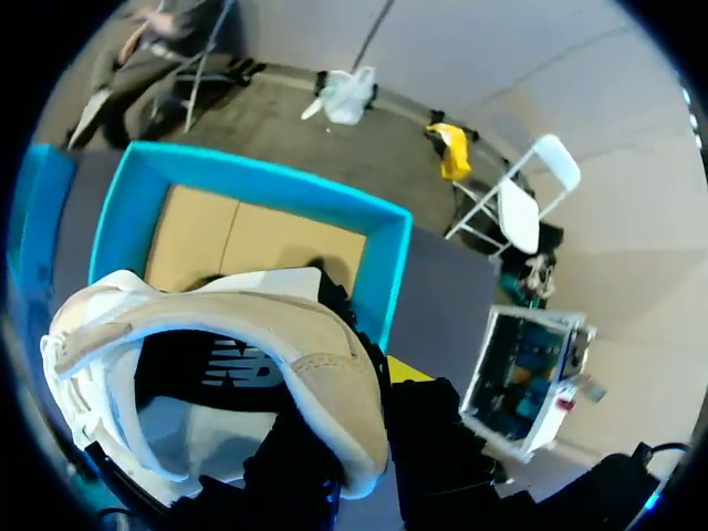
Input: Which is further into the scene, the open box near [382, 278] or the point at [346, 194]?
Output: open box near [382, 278]
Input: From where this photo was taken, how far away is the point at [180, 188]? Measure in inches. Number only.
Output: 10.4
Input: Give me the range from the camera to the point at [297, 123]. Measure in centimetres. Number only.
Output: 107.3
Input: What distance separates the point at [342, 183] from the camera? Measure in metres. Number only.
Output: 1.154
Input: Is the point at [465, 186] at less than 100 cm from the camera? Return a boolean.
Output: False
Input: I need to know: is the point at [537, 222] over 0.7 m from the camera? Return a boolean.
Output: True
